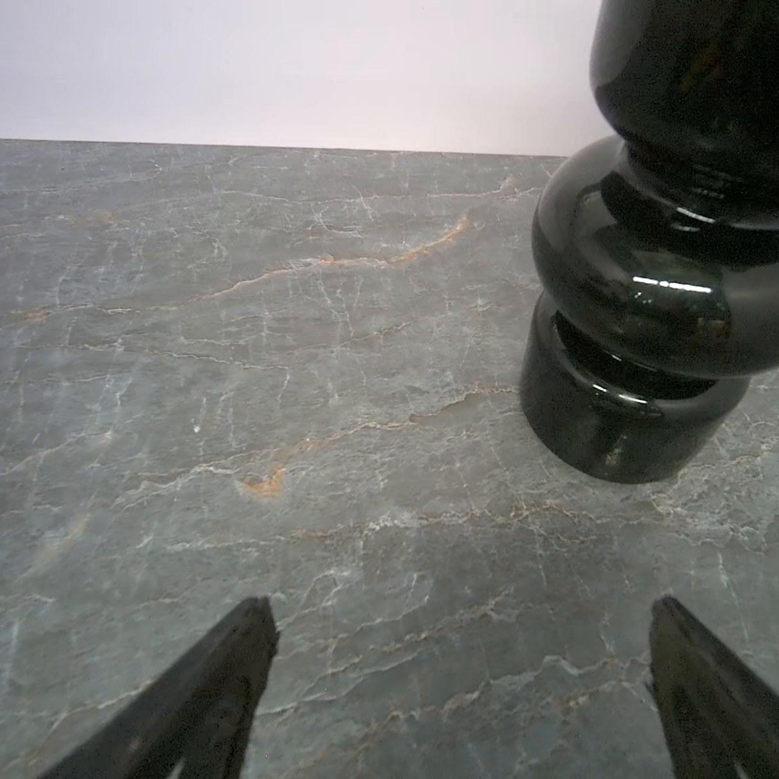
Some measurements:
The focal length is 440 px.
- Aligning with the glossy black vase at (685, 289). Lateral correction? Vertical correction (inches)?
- 2.5 in right, then 2.1 in up.
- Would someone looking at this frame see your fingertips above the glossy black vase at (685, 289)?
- No.
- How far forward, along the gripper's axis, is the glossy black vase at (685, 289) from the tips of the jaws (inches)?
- 2.3 in.
